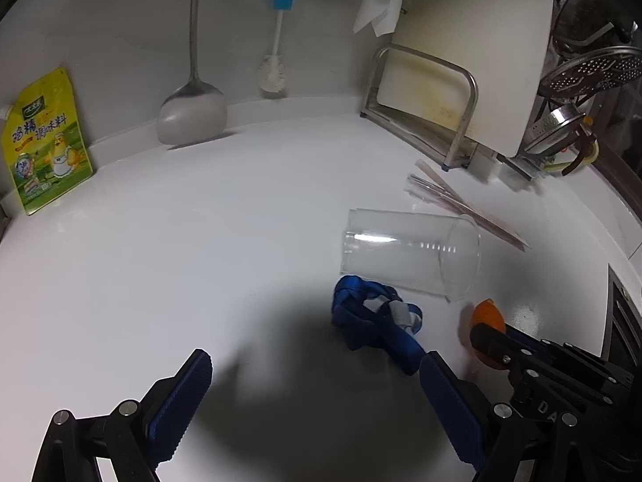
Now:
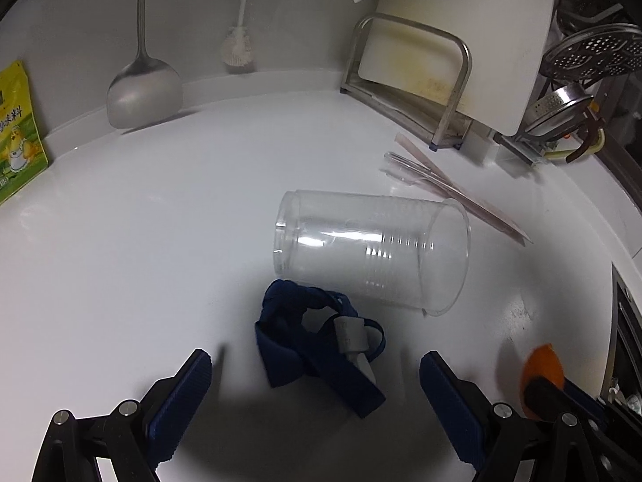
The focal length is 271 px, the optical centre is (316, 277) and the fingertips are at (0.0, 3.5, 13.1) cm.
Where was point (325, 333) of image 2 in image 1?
[384, 311]
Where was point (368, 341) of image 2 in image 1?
[411, 319]
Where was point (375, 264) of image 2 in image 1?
[408, 264]
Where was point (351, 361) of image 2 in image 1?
[404, 330]
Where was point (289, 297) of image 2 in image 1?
[355, 288]
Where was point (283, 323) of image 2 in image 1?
[353, 305]
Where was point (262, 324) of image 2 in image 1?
[341, 306]
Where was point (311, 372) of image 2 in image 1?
[378, 340]
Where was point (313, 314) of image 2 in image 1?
[371, 300]
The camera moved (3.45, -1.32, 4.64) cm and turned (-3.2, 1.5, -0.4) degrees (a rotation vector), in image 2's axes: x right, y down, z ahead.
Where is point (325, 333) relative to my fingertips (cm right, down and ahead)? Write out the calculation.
In image 1: (384, 311)
Lens distortion: small
Corrected for the turn = (384, 311) rotated by (3.2, -1.5, 0.4) degrees = (376, 296)
Disparity in x = 376 - 325 = 51 px
Pixels from centre = 376 - 316 = 60 px
Depth = (focal length · move right - pixels from centre · move ahead) / disparity = (271 · 3.45 - 60 · 4.64) / 51 = (934.95 - 278.4) / 51 = 656.55 / 51 = 12.9 cm
Right of the camera = (x - centre x) · depth / focal length = (325 - 316) · 12.9 / 271 = 0.4 cm
Down from the camera = (y - centre y) · depth / focal length = (333 - 277) · 12.9 / 271 = 2.7 cm
From the fingertips = (right, down, depth) - fingertips = (0.4, 2.7, 12.9) - (0.0, 3.5, 13.1) = (0.4, -0.8, -0.2) cm
Between the fingers? yes
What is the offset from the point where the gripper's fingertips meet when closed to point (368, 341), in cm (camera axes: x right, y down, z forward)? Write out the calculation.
In image 1: (411, 319)
Lens distortion: small
Corrected for the turn = (411, 319) rotated by (3.2, -1.5, 0.4) degrees = (402, 304)
Disparity in y = 304 - 341 = -37 px
Pixels from centre = 304 - 277 = 27 px
Depth = (focal length · move down - pixels from centre · move ahead) / disparity = (271 · (-1.32) - 27 · 4.64) / (-37) = (-357.72 - 125.28) / (-37) = -483 / (-37) = 13.1 cm
Right of the camera = (x - centre x) · depth / focal length = (368 - 316) · 13.1 / 271 = 2.5 cm
Down from the camera = (y - centre y) · depth / focal length = (341 - 277) · 13.1 / 271 = 3.1 cm
From the fingertips = (right, down, depth) - fingertips = (2.5, 3.1, 13.1) - (0.0, 3.5, 13.1) = (2.5, -0.4, 0.0) cm
Between the fingers? maybe
